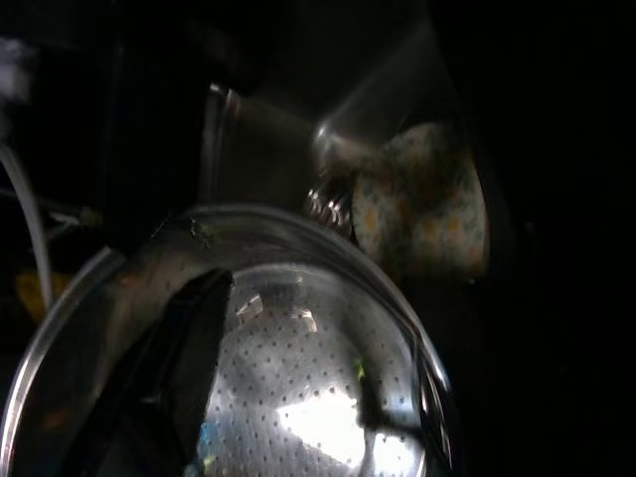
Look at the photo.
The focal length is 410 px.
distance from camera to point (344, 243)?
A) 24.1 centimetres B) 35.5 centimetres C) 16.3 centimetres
C
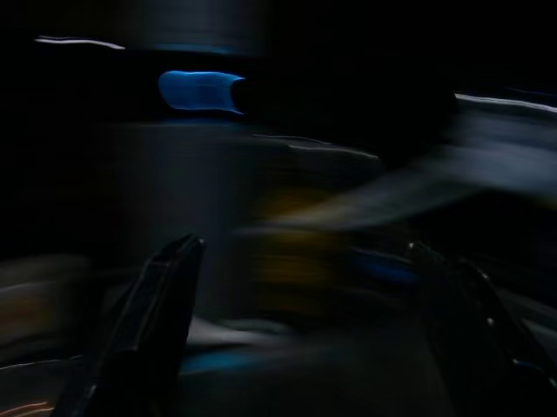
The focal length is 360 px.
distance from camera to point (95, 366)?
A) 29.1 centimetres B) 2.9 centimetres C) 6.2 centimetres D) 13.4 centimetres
C
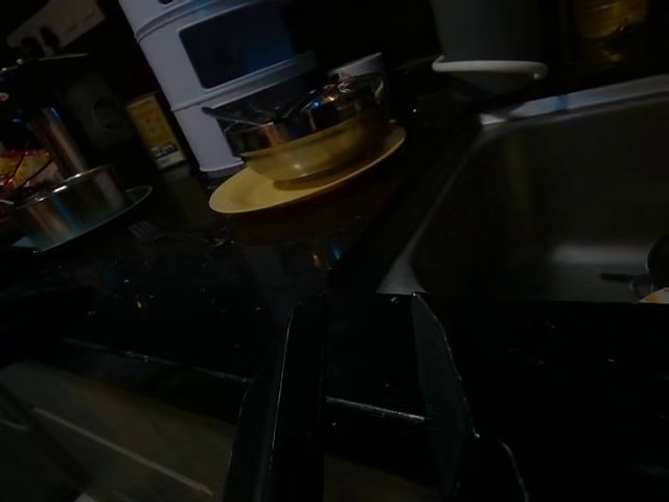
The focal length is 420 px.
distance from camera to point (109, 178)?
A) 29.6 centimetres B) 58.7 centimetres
B
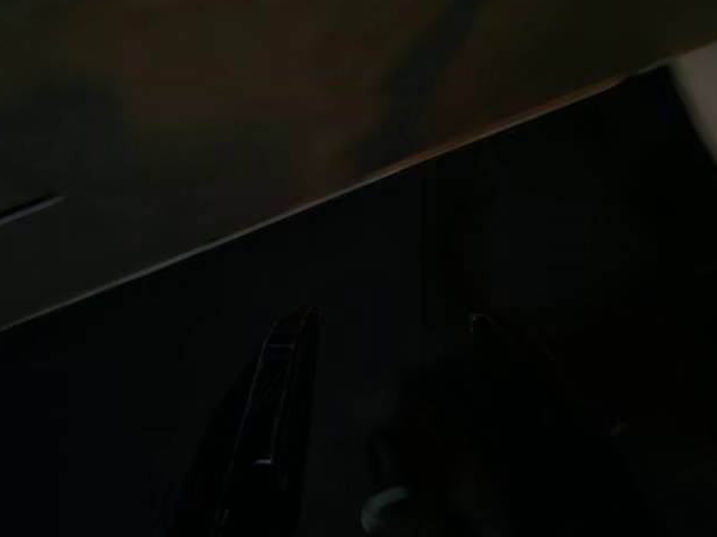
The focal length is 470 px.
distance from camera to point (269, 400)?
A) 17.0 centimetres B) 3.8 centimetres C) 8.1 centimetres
C
